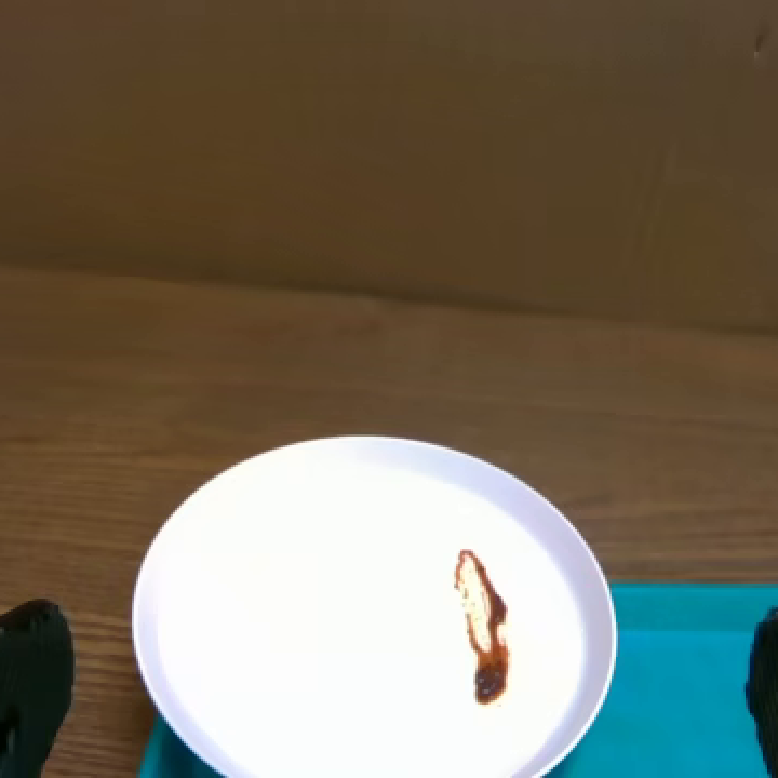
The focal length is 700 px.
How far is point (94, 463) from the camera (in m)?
0.400
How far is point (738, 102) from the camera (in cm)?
52.1
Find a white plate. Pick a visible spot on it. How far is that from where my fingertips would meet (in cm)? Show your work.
Where the fingertips would meet: at (405, 639), depth ≈ 9.5 cm
White plate: at (305, 651), depth ≈ 28.4 cm
Ahead = object depth - fingertip depth = 28.4 - 9.5 = 18.9 cm
Right of the fingertips ≈ -4.2 cm
Down from the fingertips ≈ 7.2 cm
Distance = √(ahead² + right² + down²) = √(18.9² + (-4.2)² + 7.2²) = 20.7 cm
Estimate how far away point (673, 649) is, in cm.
30.9
